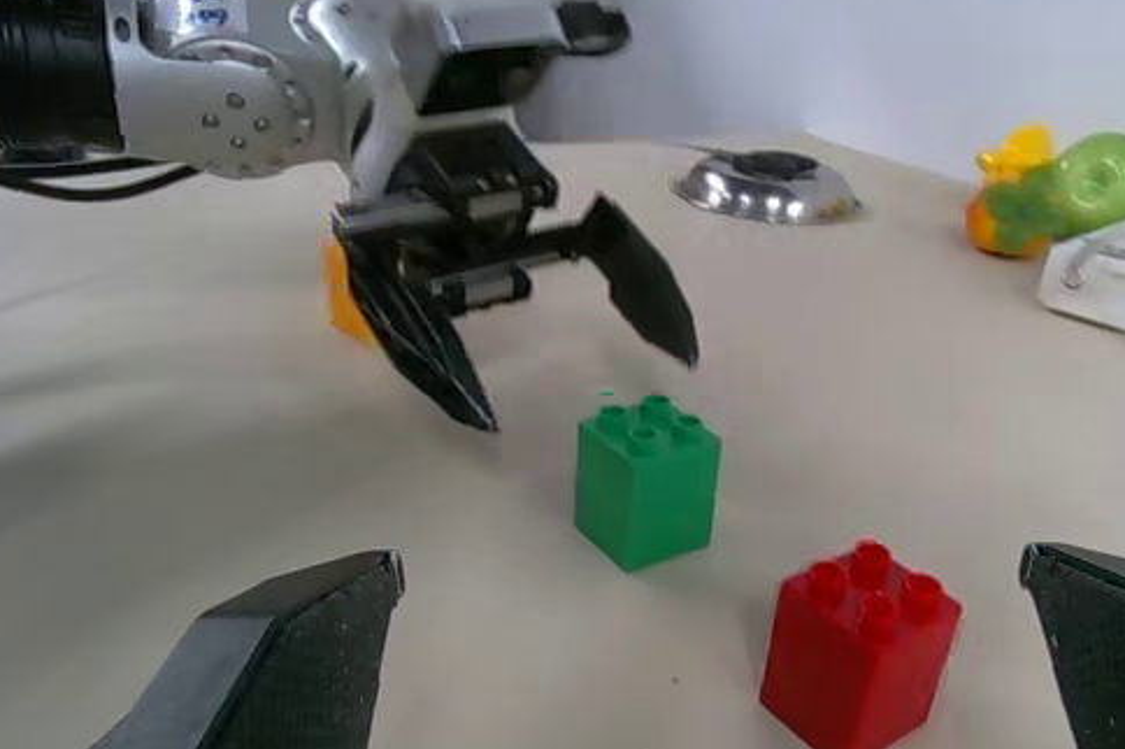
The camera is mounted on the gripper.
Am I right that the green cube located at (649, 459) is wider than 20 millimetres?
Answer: Yes
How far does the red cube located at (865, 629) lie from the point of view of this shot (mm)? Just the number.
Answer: 201
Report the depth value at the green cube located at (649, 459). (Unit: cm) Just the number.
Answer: 26.2
